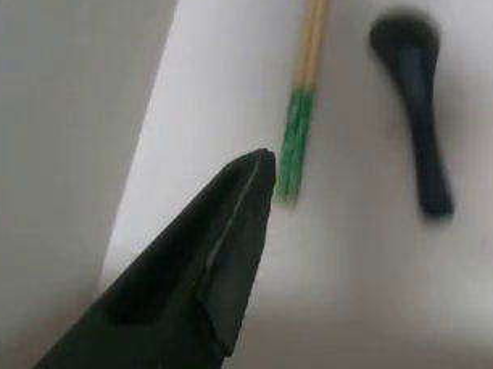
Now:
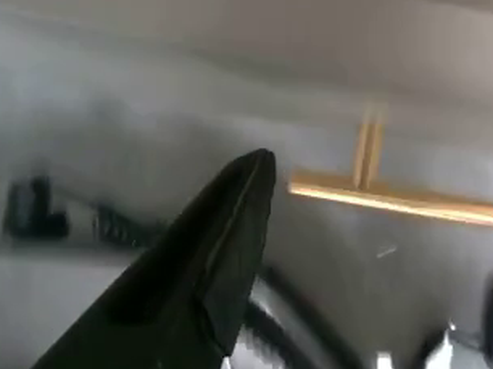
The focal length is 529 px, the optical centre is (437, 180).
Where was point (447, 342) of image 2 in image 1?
out of view
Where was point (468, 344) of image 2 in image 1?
out of view
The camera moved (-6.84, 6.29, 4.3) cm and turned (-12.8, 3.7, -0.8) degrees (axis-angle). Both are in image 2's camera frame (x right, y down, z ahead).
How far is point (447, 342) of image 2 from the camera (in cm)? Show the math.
In image 1: out of view, so can't triangulate
Estimated depth ≈ 65.7 cm
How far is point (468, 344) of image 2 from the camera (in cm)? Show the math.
In image 1: out of view, so can't triangulate
Estimated depth ≈ 66.2 cm
